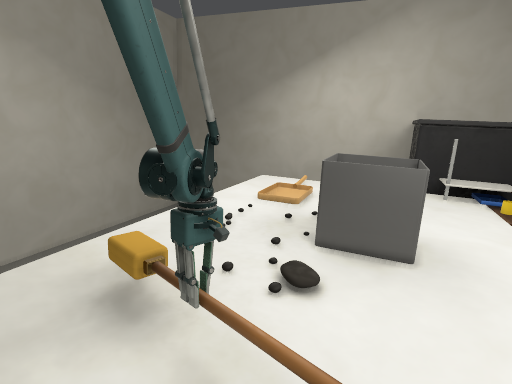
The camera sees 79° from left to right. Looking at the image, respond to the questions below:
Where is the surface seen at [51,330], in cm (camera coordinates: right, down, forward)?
(-50.7, 34.3, 77.4)

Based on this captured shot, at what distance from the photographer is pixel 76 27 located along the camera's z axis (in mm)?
2924

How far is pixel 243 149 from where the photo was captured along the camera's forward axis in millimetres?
4163

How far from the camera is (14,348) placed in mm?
710

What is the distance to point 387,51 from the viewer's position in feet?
10.823

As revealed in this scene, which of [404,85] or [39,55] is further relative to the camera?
[404,85]

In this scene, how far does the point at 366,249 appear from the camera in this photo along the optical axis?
1290 millimetres

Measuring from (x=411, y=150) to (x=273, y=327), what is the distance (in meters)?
2.917

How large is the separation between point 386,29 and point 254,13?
1.539m

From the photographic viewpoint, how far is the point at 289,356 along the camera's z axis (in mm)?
566

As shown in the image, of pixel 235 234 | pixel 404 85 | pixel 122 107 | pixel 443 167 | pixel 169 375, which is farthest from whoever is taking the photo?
pixel 122 107

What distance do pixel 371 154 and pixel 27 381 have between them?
3516mm

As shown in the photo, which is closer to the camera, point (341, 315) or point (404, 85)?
point (341, 315)

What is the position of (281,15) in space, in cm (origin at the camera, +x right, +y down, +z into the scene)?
(29.8, -206.2, 364.9)

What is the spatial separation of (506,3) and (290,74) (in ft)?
6.888

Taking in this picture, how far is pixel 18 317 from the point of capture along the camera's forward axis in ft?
2.679

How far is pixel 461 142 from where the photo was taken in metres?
2.522

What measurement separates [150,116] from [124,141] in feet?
11.413

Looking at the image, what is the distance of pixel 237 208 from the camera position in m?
1.908

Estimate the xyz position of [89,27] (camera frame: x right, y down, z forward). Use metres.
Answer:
(-1.624, -1.604, 3.045)

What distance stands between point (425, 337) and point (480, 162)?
2.250 m

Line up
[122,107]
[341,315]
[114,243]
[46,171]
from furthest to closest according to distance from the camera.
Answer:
[122,107]
[46,171]
[114,243]
[341,315]

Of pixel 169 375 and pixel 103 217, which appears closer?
pixel 169 375
